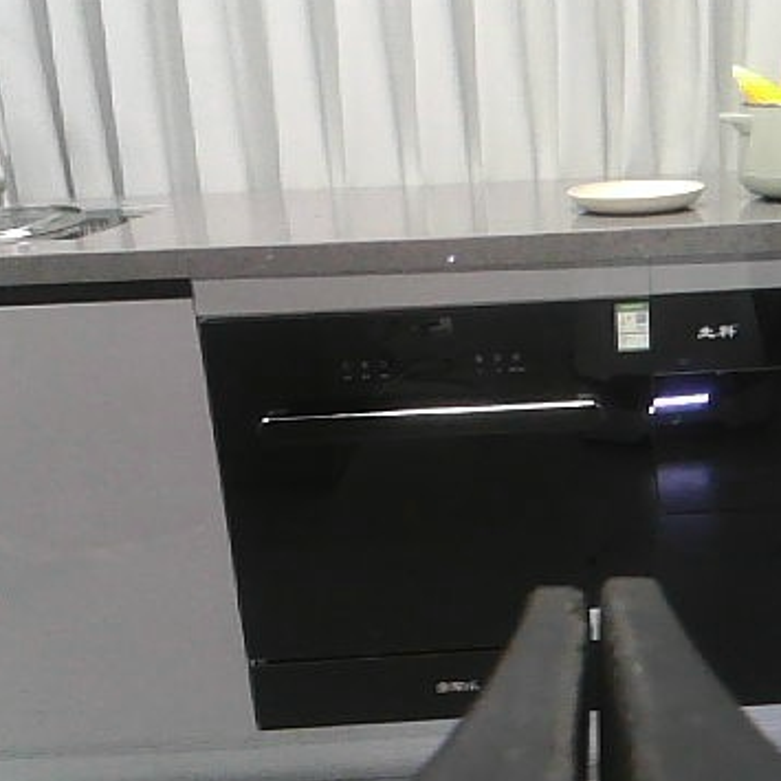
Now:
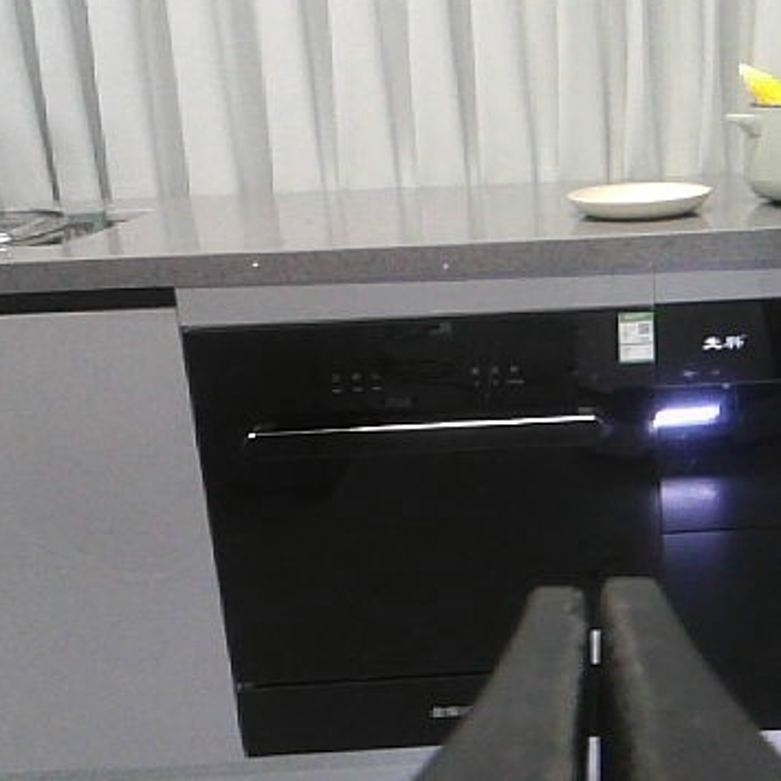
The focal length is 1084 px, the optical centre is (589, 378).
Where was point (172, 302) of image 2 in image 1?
[189, 293]
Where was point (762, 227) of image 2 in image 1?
[753, 221]
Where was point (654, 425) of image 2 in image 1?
[650, 411]
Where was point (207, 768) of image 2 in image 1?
[221, 742]
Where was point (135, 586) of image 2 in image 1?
[152, 565]
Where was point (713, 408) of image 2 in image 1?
[706, 394]
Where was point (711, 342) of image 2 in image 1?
[705, 331]
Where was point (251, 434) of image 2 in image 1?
[265, 419]
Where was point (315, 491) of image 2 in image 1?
[325, 474]
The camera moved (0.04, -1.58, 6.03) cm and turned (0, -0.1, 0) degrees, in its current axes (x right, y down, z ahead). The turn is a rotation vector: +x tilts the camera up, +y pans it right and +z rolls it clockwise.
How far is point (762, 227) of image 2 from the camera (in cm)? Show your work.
Same point in image 1: (753, 221)
Lens distortion: small
With the camera's turn undone = (753, 221) rotated by (0, 0.1, 0) degrees = (755, 221)
Shift in x = 755 - 762 = -7 px, too small to triangulate
Estimated depth ≈ 133.5 cm
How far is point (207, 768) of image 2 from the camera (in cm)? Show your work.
Same point in image 1: (221, 742)
Lens distortion: small
With the camera's turn undone = (221, 742) rotated by (0, 0.1, 0) degrees = (223, 742)
Shift in y = 742 - 768 = -26 px
Pixels from centre = 742 - 378 = 364 px
Depth = (focal length × move down - pixels from centre × move ahead) / shift = (1084 × (-1.58) - 364 × 6.03) / (-26) = (-1712.72 - 2194.92) / (-26) = -3907.64 / (-26) = 150.3 cm
